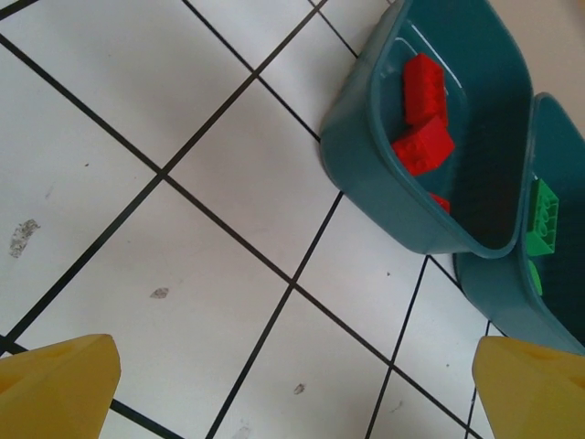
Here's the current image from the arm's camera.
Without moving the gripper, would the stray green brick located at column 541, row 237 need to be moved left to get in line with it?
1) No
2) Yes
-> 2
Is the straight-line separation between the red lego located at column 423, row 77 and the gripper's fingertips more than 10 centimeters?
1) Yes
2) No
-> 1
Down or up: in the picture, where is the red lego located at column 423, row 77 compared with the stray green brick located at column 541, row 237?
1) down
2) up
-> 2
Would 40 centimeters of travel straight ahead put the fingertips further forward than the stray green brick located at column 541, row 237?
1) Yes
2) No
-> 1
